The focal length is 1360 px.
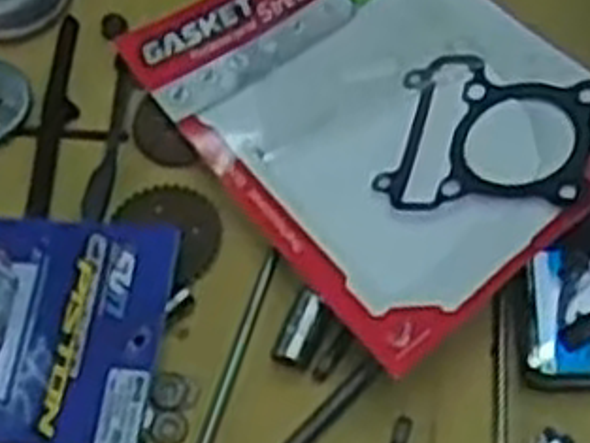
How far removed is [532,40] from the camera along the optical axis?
751 mm

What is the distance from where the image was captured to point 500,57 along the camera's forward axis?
74.7 cm

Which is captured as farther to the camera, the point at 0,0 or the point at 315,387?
the point at 0,0

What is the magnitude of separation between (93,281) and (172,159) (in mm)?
87

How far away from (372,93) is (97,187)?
0.528 feet

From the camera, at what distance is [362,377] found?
0.69 meters

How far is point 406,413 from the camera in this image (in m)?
0.69

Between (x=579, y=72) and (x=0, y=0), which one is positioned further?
(x=0, y=0)

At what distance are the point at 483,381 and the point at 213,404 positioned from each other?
0.456 ft

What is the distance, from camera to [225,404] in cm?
70.6

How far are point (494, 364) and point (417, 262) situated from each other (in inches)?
2.65

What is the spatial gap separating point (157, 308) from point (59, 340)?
0.05m

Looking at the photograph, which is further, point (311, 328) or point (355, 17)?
point (355, 17)

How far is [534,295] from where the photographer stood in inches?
28.00

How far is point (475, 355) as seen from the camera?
0.70 meters

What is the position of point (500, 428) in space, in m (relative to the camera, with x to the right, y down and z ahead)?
(0.103, 0.104, 0.686)

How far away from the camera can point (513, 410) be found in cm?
68.9

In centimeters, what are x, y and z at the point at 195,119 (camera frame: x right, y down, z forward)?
(-5.6, -5.7, 76.5)

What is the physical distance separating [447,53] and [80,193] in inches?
8.56

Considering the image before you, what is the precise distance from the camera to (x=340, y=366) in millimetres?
699

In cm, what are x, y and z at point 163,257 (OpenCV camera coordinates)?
(-6.9, 1.9, 72.6)
